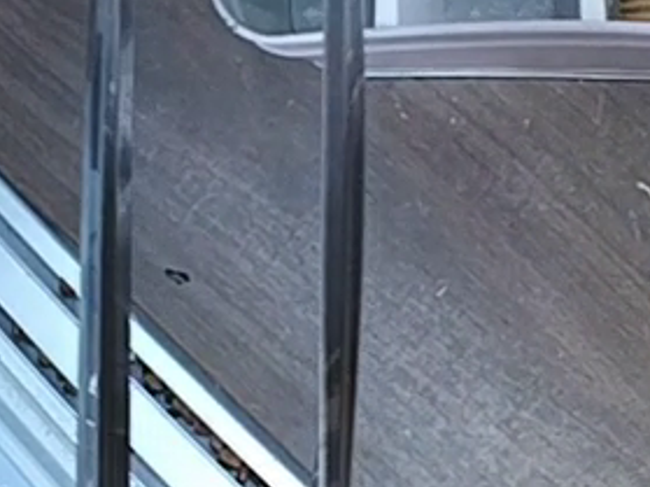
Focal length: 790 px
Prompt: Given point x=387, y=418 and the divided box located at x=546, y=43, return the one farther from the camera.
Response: point x=387, y=418

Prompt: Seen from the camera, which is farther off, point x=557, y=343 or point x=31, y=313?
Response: point x=31, y=313

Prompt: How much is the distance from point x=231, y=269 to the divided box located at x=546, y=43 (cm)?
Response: 12.7

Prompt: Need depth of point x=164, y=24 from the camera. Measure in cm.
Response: 25.6

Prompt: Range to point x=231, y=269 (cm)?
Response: 25.4

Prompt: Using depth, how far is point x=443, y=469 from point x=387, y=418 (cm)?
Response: 2.4

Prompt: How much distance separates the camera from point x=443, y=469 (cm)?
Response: 23.5

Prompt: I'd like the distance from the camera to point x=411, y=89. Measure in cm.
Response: 23.0

